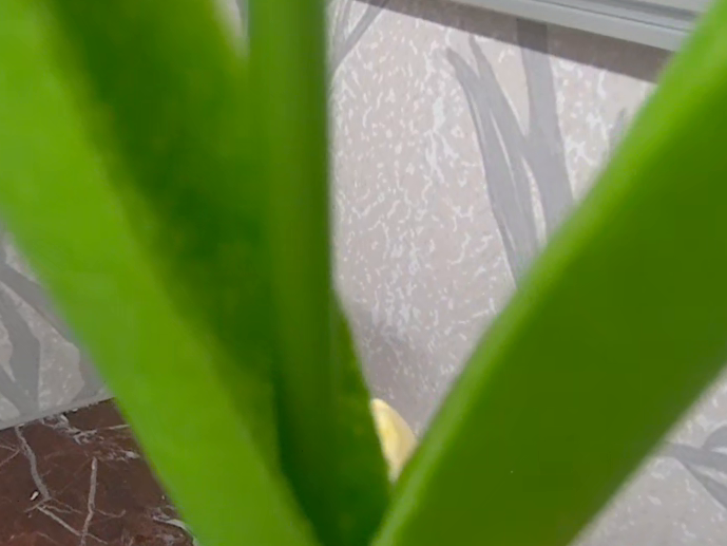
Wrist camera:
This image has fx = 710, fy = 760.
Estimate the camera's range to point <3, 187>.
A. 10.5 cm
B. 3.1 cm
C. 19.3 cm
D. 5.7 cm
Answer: D. 5.7 cm
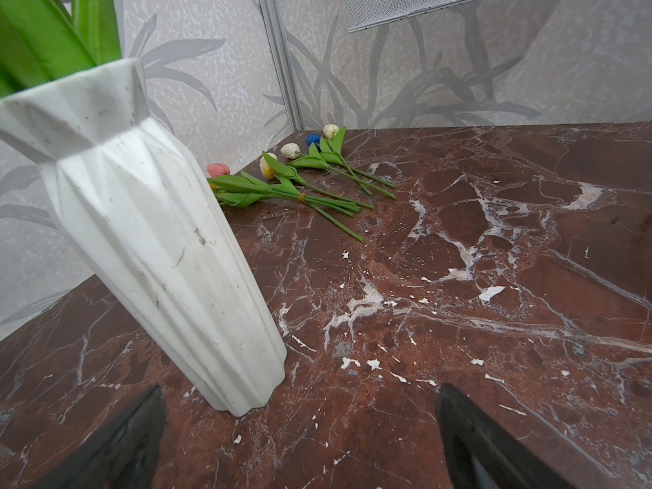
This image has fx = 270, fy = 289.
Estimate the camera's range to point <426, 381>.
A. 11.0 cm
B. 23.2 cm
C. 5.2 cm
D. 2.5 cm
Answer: B. 23.2 cm
